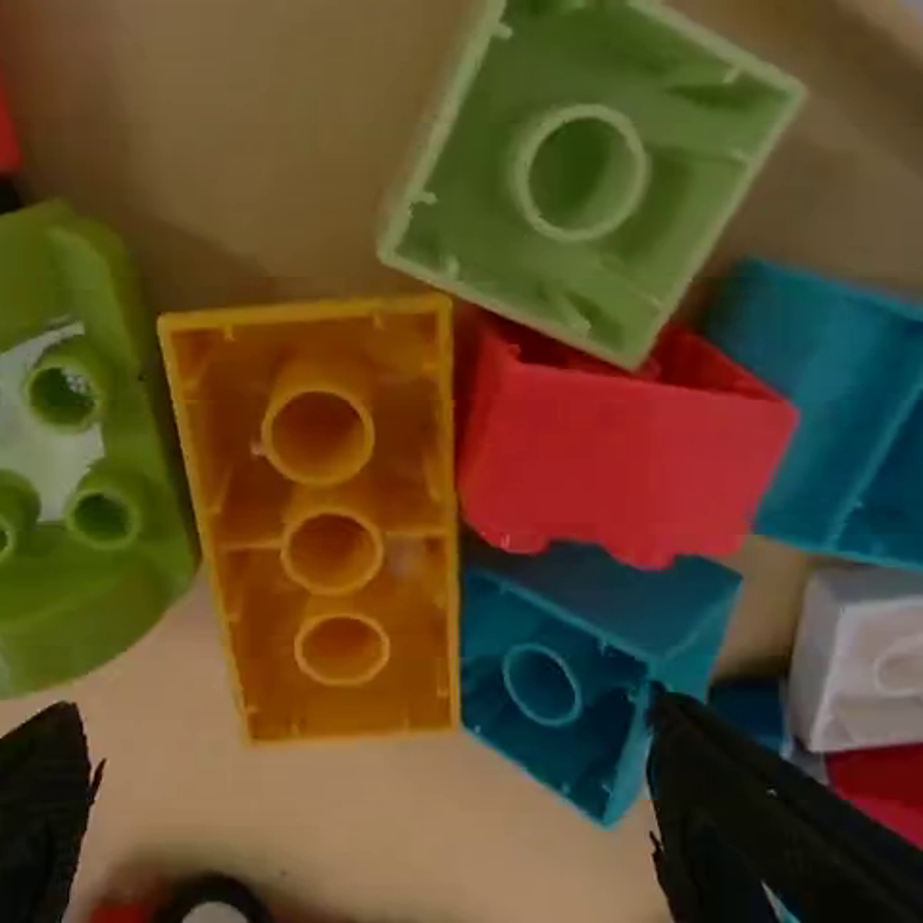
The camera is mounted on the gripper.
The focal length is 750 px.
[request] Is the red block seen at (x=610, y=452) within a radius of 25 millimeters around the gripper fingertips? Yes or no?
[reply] No
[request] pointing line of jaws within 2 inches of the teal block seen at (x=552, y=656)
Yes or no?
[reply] Yes
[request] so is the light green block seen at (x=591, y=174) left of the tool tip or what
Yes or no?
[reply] No
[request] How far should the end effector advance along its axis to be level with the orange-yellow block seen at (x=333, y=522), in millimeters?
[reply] 20 millimeters
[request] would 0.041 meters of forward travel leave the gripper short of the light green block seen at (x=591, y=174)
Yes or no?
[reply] No
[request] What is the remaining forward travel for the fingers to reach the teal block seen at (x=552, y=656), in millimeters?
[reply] 22 millimeters
